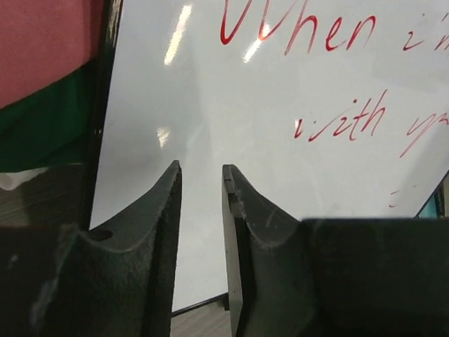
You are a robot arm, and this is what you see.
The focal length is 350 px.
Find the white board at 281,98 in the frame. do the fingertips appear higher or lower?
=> In the frame, the fingertips appear lower than the white board at 281,98.
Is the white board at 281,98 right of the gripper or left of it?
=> Looks like right.
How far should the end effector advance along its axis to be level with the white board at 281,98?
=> Estimated 5.1 centimetres.
